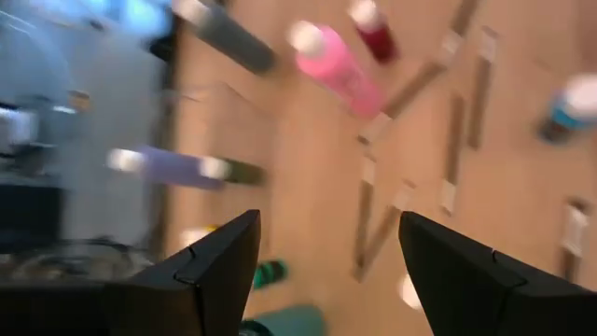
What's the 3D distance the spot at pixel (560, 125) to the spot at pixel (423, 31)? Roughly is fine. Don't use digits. Twenty centimetres.
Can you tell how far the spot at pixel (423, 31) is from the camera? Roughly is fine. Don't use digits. Thirty-nine centimetres.
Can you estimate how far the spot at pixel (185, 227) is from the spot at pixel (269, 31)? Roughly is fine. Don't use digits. Thirty-eight centimetres.
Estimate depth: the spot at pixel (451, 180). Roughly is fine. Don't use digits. Thirty-five centimetres.
